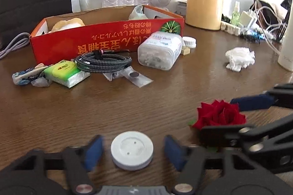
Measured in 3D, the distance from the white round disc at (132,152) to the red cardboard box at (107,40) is 234 mm.
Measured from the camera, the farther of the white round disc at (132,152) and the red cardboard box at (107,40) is the red cardboard box.
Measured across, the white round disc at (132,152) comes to 39 mm.
